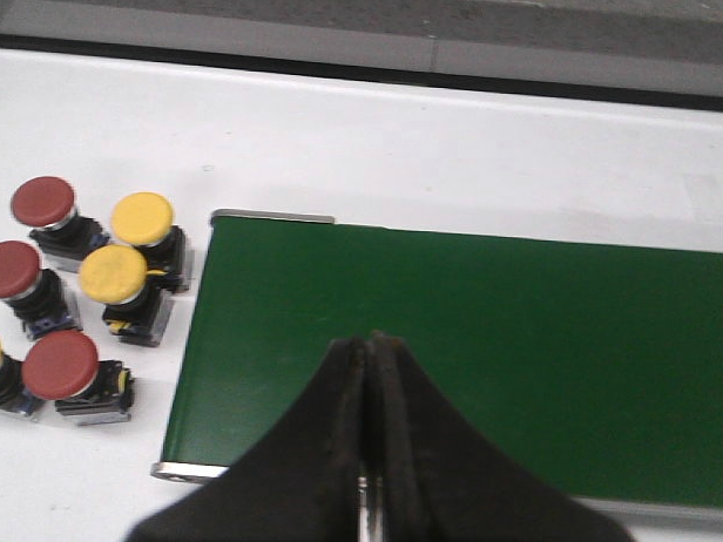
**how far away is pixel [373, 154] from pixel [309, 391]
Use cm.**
40 centimetres.

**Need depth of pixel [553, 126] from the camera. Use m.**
0.50 metres.

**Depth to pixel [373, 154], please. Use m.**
0.48 metres.

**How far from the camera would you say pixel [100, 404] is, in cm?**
34 centimetres.

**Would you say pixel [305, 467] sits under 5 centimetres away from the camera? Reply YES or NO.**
NO.

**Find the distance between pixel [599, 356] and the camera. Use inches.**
13 inches.

